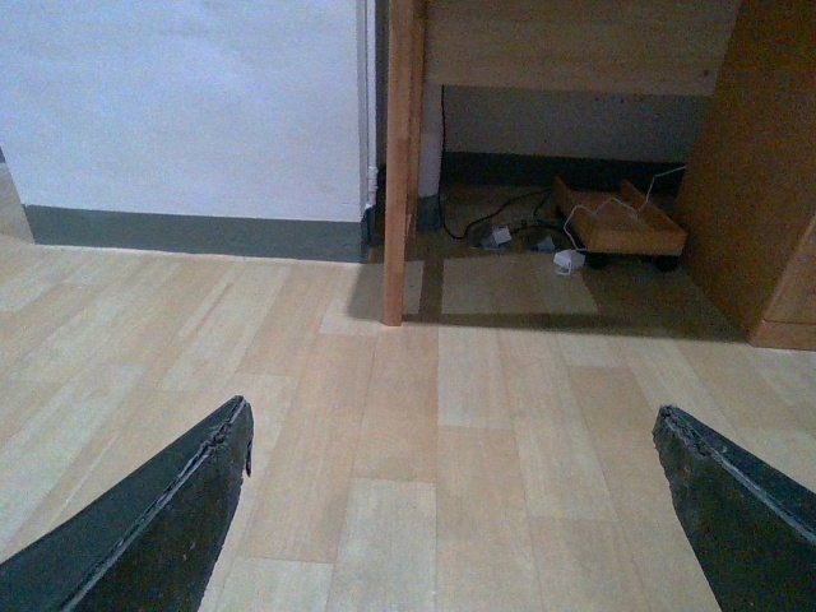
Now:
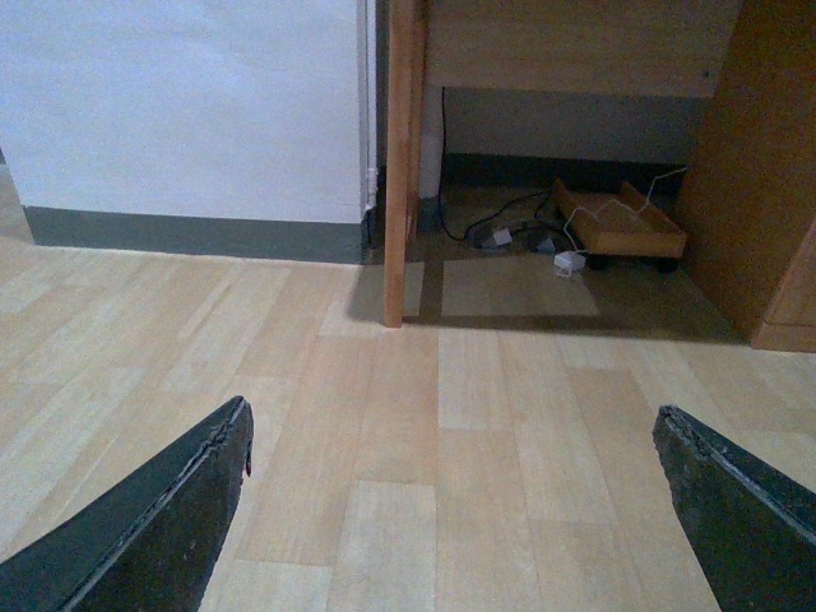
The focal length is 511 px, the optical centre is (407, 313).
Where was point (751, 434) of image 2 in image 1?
[750, 431]
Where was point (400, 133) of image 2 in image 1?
[400, 131]
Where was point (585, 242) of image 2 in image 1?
[585, 241]
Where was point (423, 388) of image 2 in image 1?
[423, 386]
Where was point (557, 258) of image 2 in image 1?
[557, 256]
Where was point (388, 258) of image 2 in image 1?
[387, 256]
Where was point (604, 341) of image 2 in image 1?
[604, 339]
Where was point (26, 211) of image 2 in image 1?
[25, 209]
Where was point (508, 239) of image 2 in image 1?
[507, 237]
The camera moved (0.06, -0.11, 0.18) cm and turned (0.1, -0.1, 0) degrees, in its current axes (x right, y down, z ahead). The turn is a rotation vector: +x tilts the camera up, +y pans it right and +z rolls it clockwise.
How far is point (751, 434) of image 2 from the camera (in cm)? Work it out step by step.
Same point in image 1: (750, 431)
Lens distortion: small
Without the rotation = (750, 431) rotated by (-0.1, 0.1, 0) degrees = (751, 432)
Shift in y = 432 - 434 = -2 px, too small to triangulate
Depth ≈ 82.9 cm
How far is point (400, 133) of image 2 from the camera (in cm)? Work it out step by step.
Same point in image 1: (400, 131)
Lens distortion: small
Without the rotation = (400, 131) rotated by (-0.1, 0.1, 0) degrees = (401, 132)
Shift in x = 401 - 400 = 1 px, too small to triangulate
Depth ≈ 84.4 cm
